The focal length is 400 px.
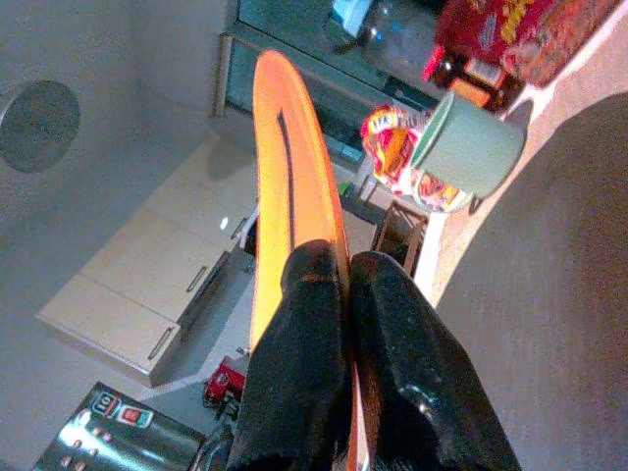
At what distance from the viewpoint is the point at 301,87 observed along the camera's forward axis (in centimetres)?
12.0

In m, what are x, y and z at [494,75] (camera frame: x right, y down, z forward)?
(0.203, -0.173, 0.439)

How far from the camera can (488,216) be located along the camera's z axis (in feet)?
1.184

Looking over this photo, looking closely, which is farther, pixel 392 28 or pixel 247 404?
pixel 392 28

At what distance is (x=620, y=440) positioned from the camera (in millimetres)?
133

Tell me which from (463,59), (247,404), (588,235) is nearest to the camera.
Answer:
(247,404)

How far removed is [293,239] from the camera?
200 mm

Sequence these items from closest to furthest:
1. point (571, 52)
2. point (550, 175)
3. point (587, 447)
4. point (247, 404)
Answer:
point (247, 404) → point (587, 447) → point (550, 175) → point (571, 52)

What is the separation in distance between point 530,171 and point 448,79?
0.198 meters

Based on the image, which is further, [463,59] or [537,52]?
[463,59]

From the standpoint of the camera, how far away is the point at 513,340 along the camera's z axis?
0.711 feet

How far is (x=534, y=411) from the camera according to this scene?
0.175 m

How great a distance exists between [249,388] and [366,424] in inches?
0.83

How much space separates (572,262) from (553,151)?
0.122m

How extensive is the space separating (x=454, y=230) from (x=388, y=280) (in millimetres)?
392

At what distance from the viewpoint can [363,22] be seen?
1.695 feet

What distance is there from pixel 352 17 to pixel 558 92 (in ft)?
0.960

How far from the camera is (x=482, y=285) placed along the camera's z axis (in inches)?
11.55

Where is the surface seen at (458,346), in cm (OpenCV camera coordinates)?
(2.4, 2.0, 6.6)

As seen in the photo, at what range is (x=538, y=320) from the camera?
0.672 ft

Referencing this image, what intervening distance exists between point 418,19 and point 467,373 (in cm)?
54.0

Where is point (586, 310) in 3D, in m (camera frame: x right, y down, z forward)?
(0.123, 0.036, 0.176)

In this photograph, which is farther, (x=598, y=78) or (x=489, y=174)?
(x=489, y=174)
